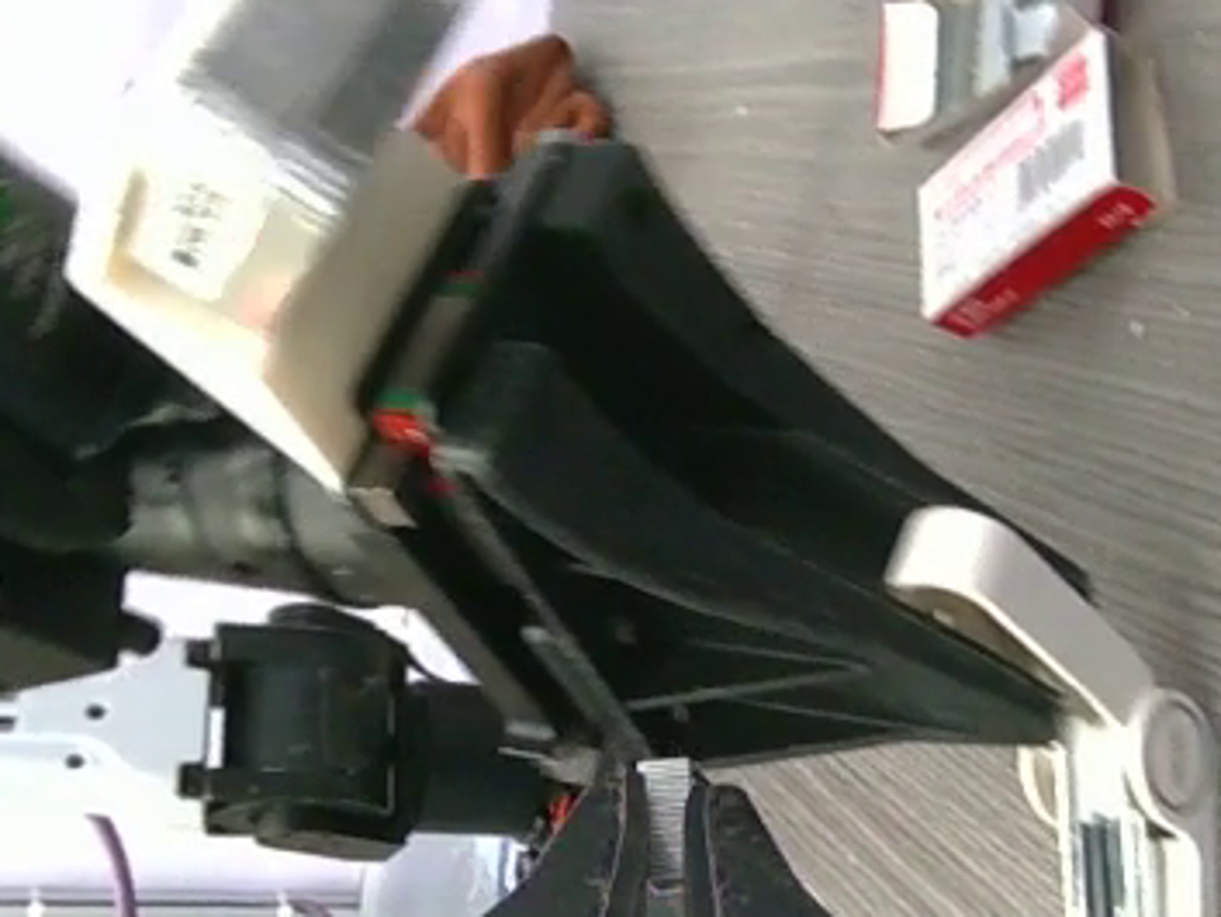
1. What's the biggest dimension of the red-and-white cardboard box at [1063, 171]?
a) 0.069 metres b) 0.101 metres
a
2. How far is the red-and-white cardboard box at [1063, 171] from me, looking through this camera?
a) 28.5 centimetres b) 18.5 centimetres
a
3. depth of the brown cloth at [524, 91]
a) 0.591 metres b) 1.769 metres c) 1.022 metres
a
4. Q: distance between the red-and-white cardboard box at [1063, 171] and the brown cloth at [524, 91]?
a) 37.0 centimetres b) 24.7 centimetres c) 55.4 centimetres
a
